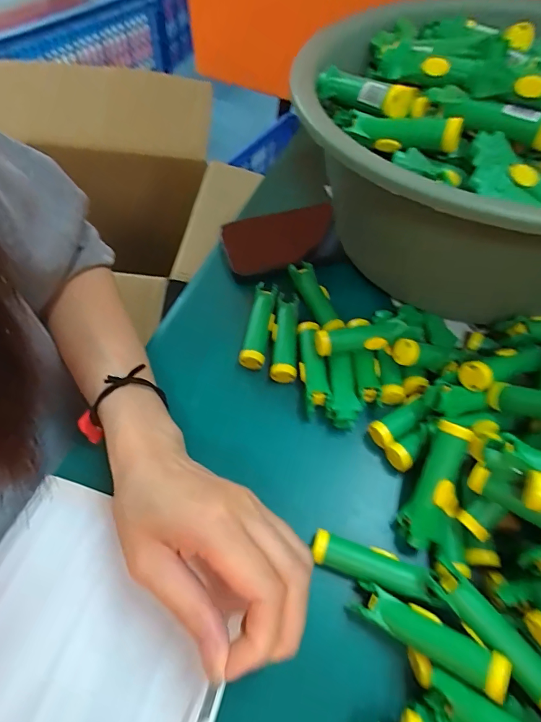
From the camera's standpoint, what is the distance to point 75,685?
0.237 metres

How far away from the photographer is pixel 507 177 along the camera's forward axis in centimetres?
26.1

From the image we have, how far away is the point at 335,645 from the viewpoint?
0.815 ft

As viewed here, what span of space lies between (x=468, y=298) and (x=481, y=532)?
0.203 m

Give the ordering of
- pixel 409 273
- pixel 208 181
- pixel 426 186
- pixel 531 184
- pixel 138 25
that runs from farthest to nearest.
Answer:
pixel 138 25 → pixel 208 181 → pixel 409 273 → pixel 531 184 → pixel 426 186

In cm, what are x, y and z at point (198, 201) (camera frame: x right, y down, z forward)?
(-16.7, -36.9, 95.4)

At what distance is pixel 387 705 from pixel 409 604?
54mm

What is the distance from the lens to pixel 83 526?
28.0 centimetres

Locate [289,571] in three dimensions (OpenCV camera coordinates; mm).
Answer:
(10, 104, 203)

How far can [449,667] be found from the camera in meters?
0.215

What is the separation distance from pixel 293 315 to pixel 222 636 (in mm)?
238

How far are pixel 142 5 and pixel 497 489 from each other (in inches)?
92.26

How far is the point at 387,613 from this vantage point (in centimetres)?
23.5

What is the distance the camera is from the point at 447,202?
0.736ft

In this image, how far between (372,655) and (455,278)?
27.2 cm

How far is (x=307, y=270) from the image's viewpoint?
0.378m

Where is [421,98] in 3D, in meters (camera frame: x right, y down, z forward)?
(0.105, -0.183, 0.287)

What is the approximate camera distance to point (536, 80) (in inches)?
9.36

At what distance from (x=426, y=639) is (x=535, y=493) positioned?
0.098 meters

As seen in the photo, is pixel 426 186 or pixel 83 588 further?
pixel 83 588

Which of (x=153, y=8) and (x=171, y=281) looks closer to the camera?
(x=171, y=281)

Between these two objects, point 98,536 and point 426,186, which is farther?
point 98,536

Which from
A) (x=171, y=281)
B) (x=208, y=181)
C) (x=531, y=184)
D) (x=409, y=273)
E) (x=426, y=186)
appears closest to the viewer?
(x=426, y=186)
